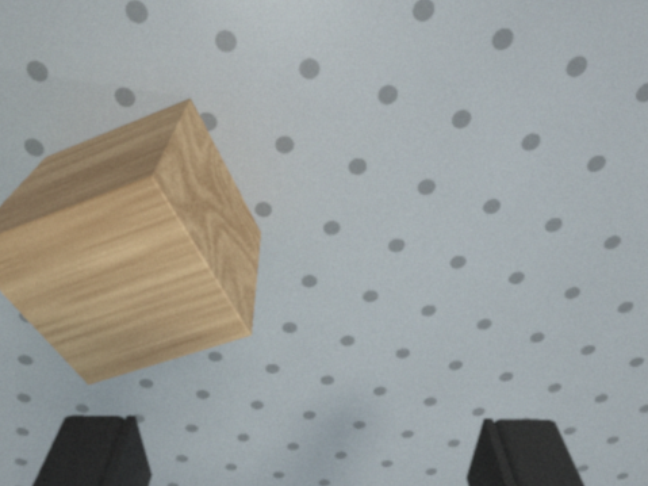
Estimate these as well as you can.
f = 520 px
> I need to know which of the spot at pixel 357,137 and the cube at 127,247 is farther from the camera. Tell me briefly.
The spot at pixel 357,137, by depth.
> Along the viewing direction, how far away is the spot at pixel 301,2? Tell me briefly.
It's about 0.119 meters away.
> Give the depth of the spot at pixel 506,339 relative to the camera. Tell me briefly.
Its depth is about 0.183 meters.
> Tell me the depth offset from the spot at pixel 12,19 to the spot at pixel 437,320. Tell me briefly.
Around 0.059 meters deeper.
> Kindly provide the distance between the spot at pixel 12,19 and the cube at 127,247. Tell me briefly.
Best guess: 0.063 meters.
